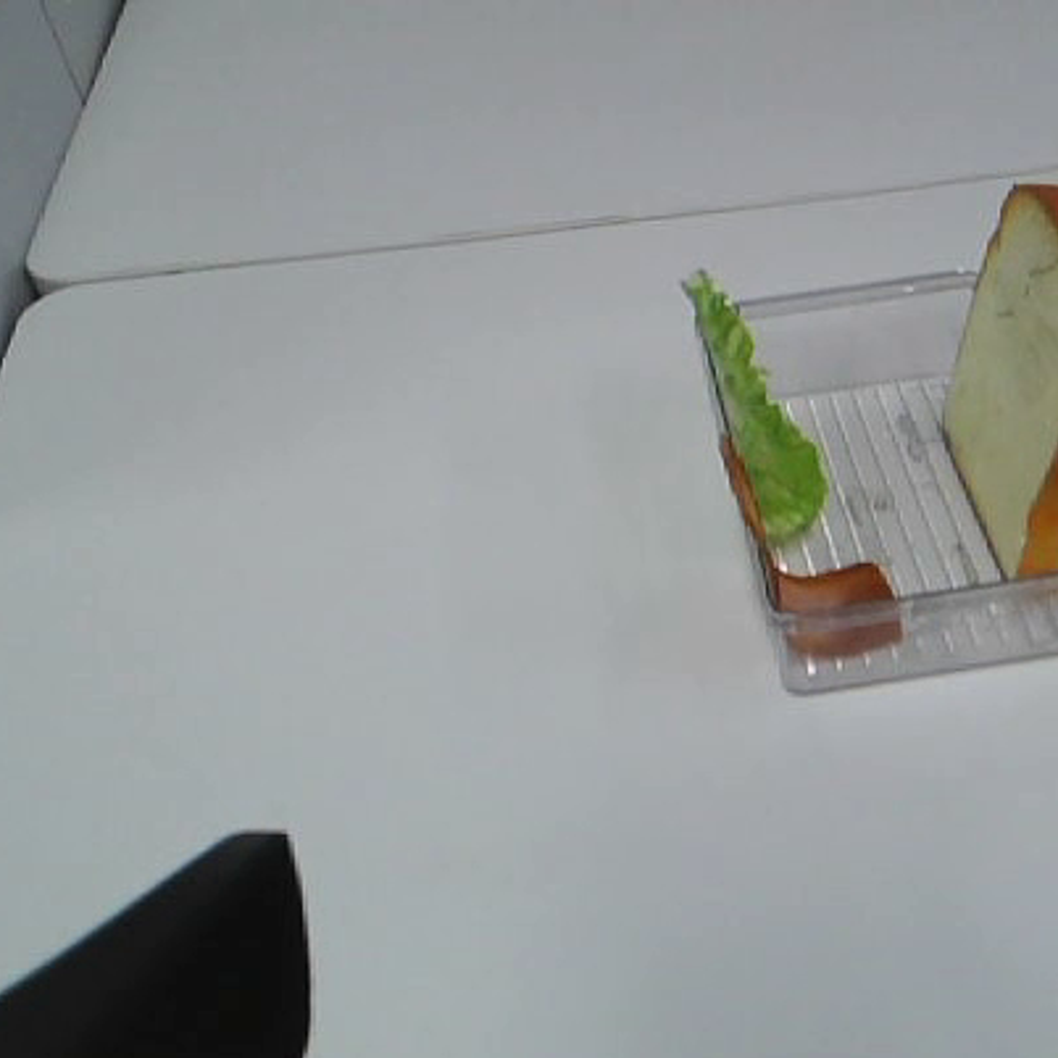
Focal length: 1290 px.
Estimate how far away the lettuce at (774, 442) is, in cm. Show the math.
Real size ≈ 10.6 cm
Opposite edges: (724, 296), (804, 528)
Size in pixels = sqrt((804 - 724)^2 + (528 - 296)^2) = 245 px
Depth = focal length * real size / size in pixels = 1290 * 10.6 / 245 = 55.8 cm
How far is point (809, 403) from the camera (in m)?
0.61
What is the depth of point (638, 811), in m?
0.46
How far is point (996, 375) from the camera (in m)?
0.52
